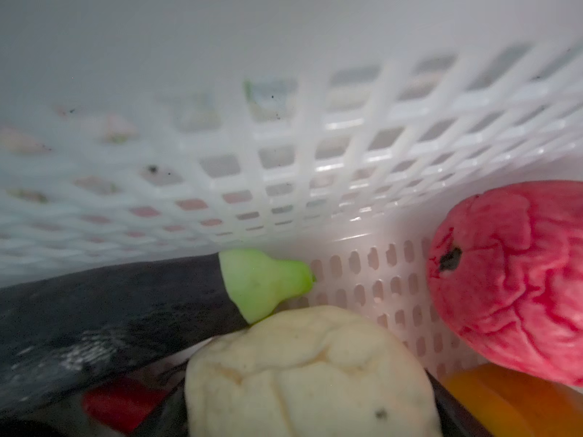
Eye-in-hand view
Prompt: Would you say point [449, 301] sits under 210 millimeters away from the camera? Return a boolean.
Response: true

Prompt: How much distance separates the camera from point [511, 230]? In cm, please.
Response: Close to 7 centimeters.

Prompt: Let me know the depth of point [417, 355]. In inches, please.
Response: Its depth is about 5 inches.

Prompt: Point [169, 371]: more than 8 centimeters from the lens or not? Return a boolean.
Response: true

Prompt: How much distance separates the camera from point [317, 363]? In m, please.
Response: About 0.07 meters from the camera.

